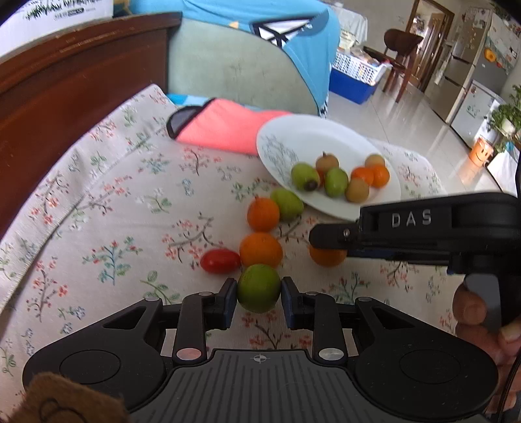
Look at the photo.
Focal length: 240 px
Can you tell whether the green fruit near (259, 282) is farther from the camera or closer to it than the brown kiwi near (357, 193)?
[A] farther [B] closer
[B] closer
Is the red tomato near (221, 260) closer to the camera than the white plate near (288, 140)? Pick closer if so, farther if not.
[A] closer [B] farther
[A] closer
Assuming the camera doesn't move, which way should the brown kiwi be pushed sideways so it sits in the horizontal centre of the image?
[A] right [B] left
[B] left
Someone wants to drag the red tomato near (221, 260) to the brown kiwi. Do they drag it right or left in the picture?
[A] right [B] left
[A] right
